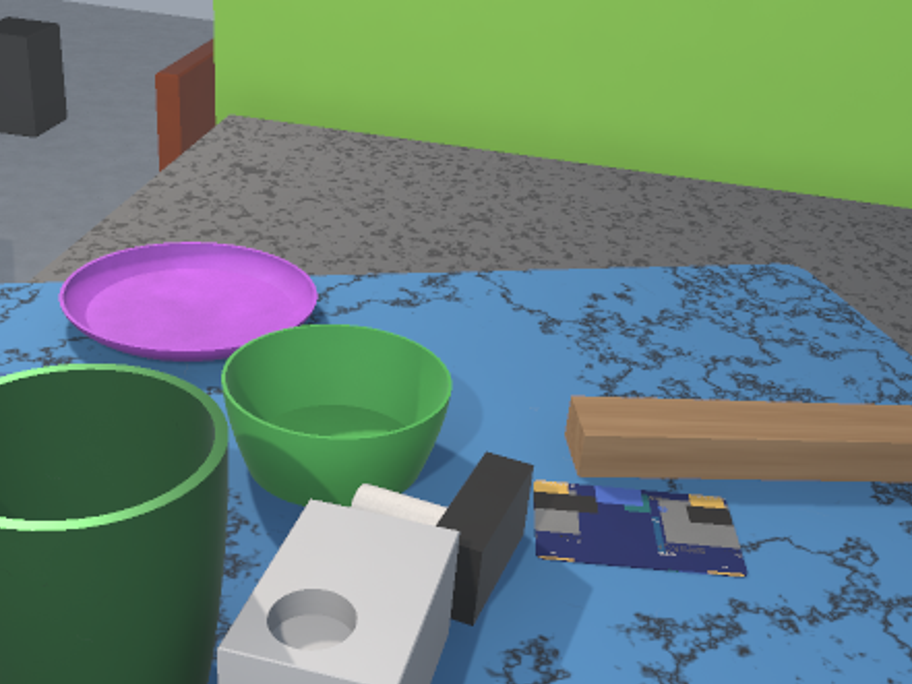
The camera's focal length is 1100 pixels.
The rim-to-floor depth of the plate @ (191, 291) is 11 mm.
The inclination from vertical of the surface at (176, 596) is 4 degrees.
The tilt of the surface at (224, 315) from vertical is 90 degrees.
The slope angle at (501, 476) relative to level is 0 degrees.
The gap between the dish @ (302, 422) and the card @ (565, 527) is 47 mm.
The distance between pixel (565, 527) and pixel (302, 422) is 131 mm.
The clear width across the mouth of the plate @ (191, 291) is 127 mm.
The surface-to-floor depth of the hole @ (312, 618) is 10 mm.
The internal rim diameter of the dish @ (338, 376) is 93 mm.
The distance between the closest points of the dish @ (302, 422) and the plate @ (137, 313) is 41 mm.
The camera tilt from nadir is 62 degrees.
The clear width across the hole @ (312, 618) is 27 mm.
